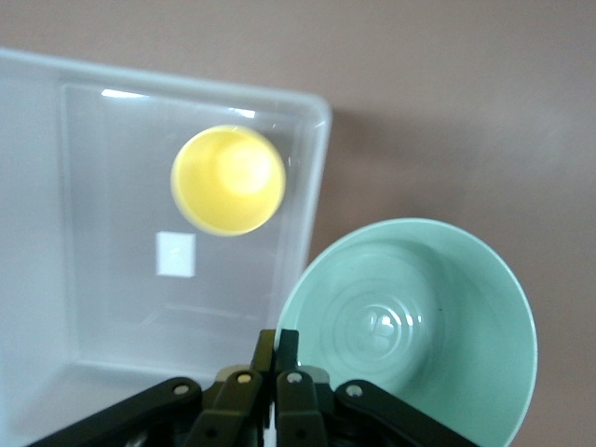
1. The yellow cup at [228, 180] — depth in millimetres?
334 millimetres
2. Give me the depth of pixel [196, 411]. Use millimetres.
108 millimetres
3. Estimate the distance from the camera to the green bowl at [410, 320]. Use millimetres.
205 millimetres
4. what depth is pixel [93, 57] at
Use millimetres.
303 millimetres
